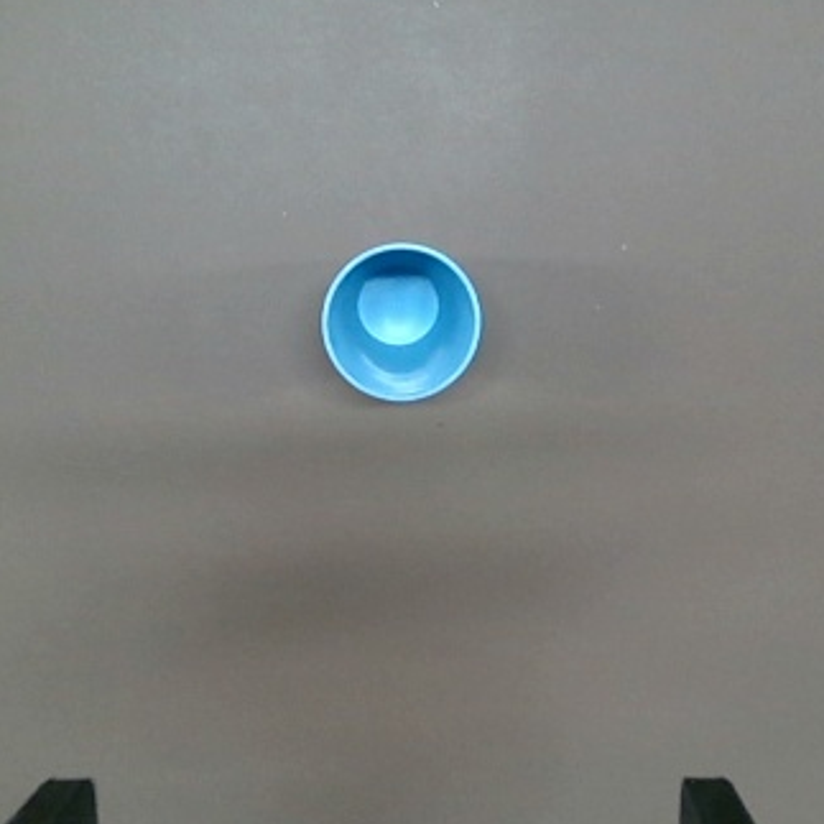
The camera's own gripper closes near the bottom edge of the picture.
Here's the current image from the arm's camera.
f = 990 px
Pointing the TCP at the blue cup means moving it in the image up.
